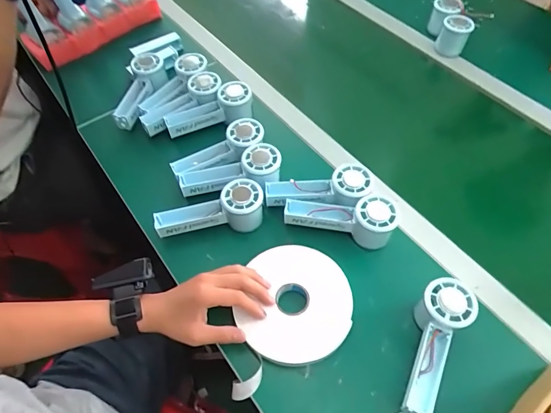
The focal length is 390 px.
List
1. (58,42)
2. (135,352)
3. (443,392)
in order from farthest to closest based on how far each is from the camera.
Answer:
(58,42), (135,352), (443,392)

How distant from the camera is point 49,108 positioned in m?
0.780

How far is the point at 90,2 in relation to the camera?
2.578 feet

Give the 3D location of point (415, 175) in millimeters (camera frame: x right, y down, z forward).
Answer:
(540, -120, 1482)

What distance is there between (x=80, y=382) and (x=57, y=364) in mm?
53

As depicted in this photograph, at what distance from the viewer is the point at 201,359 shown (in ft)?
3.810

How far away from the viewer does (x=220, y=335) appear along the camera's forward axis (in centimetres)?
45.0

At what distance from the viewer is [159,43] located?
773 mm

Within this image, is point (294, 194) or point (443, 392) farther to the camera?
point (294, 194)

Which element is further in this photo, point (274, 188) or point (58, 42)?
point (58, 42)

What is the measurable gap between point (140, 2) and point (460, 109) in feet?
2.907

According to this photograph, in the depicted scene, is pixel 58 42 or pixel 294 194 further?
pixel 58 42

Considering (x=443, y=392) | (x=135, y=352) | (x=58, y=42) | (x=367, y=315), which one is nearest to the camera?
(x=443, y=392)

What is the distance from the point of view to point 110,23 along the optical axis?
78.2 centimetres

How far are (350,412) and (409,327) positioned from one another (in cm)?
12.2

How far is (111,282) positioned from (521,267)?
1.401 meters

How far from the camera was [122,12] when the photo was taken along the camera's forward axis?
2.600ft

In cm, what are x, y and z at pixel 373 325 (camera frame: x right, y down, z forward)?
(12.3, 14.9, 48.3)

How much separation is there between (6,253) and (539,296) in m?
1.587

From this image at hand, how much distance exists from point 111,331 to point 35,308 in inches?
3.45

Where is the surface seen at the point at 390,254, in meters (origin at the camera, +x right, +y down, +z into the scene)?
(0.156, 0.066, 0.526)

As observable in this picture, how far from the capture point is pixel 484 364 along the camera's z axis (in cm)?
44.1

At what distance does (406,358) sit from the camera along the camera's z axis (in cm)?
45.4
